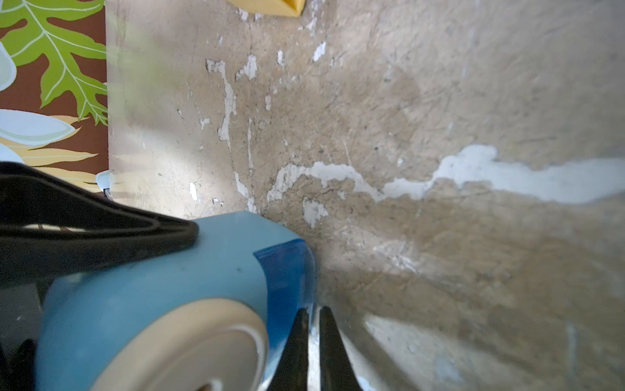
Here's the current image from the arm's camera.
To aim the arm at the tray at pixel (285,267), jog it 1.1 centimetres to the left and 2.1 centimetres up.
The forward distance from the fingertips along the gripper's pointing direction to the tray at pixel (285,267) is 0.7 centimetres.
